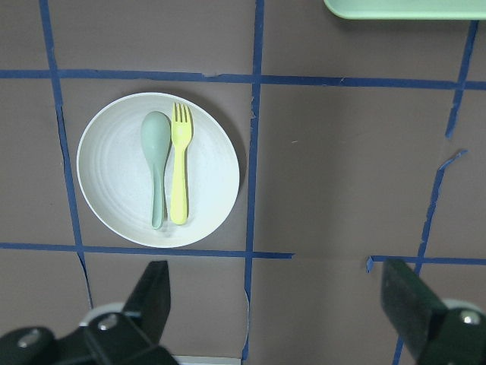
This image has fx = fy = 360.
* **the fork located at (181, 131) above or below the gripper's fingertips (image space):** above
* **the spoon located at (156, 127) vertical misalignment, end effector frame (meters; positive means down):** -0.05
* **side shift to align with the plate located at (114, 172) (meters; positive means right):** -0.19
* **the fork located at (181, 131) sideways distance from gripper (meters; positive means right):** -0.10
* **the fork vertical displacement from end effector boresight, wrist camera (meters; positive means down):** -0.04
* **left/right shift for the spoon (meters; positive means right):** -0.13
